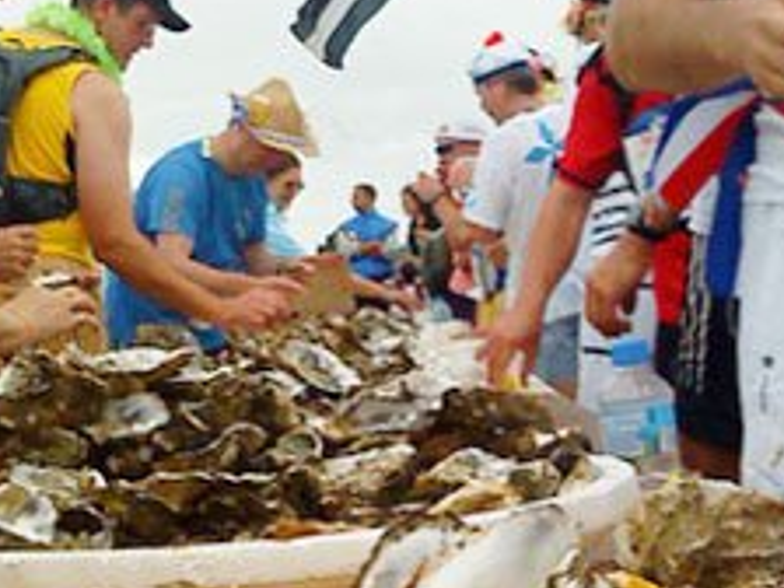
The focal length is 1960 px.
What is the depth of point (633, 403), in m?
4.20
